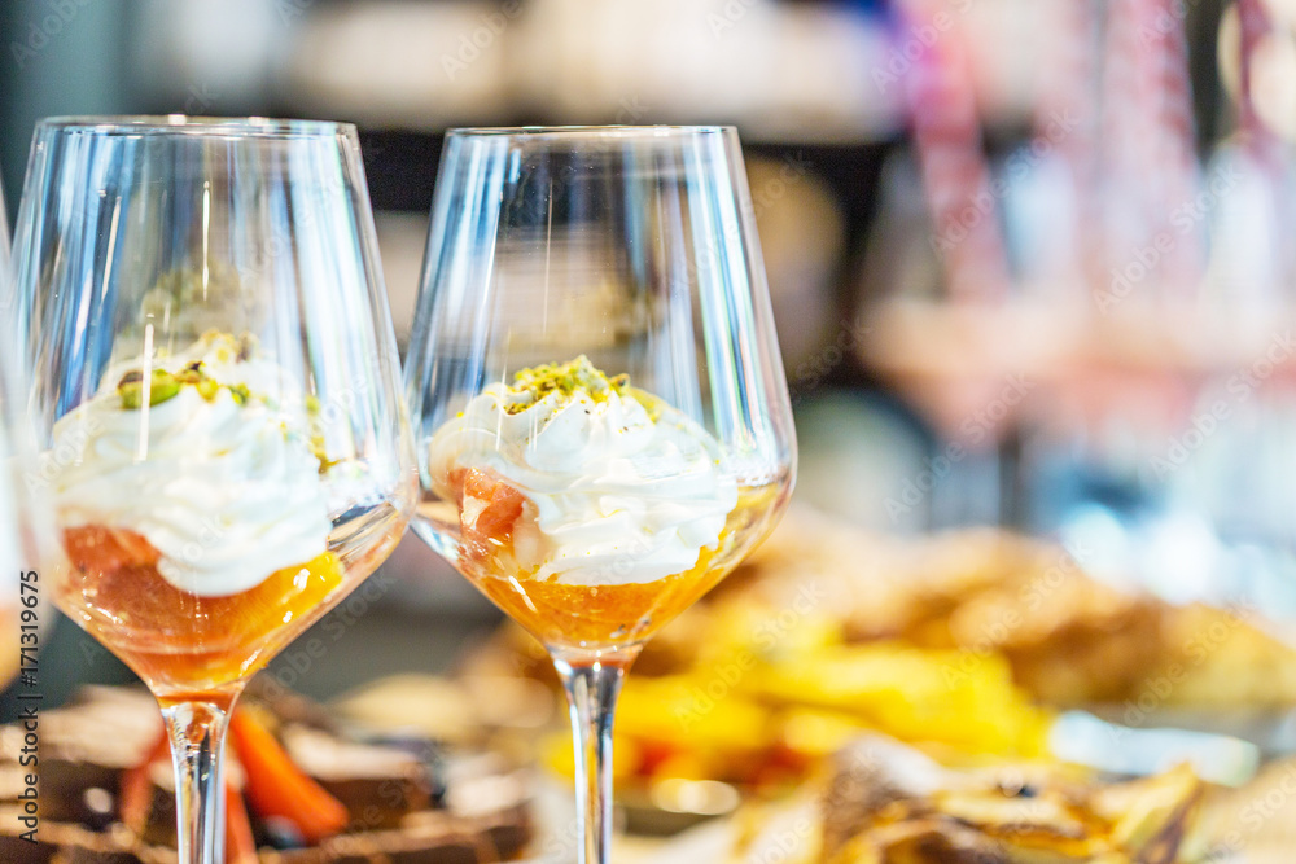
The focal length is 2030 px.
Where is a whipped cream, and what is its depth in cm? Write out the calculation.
Location: (595, 481)
Edge pixels: (437, 432), (725, 522)
Size in pixels = sqrt((725 - 437)**2 + (522 - 432)**2) = 302 px
True size ~ 6.4 cm
Depth = focal length * true size / size in pixels = 2030 * 6.4 / 302 = 43.0 cm
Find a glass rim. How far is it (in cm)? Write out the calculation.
Location: (192, 125)
Edge pixels: (36, 125), (355, 130)
Size in pixels = sqrt((355 - 36)**2 + (130 - 125)**2) = 319 px
True size ~ 6.4 cm
Depth = focal length * true size / size in pixels = 2030 * 6.4 / 319 = 40.7 cm
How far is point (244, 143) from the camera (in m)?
0.409
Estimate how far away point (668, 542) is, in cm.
43.4
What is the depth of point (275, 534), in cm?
40.1
